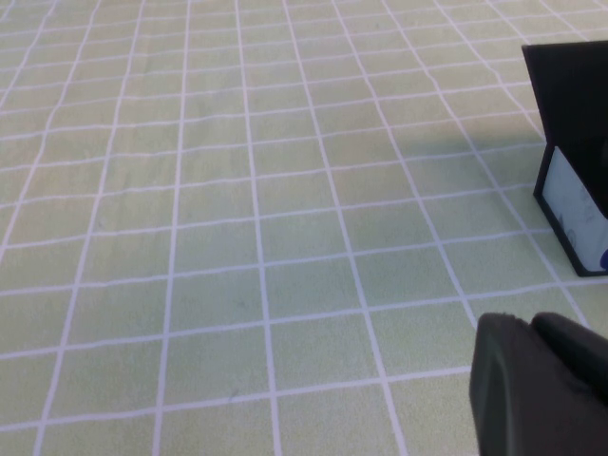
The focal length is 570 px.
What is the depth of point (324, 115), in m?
0.446
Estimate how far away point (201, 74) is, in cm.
51.0
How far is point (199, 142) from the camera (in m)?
0.430
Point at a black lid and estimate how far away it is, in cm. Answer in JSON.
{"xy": [568, 73], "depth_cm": 31.0}
